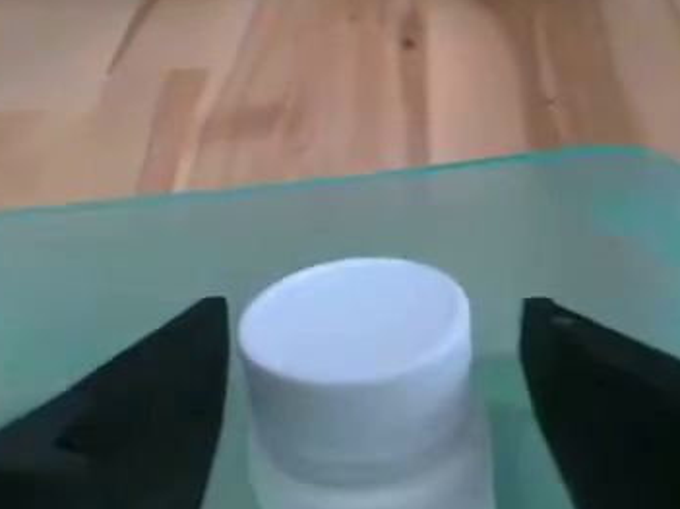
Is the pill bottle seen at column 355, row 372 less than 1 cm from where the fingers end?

nope

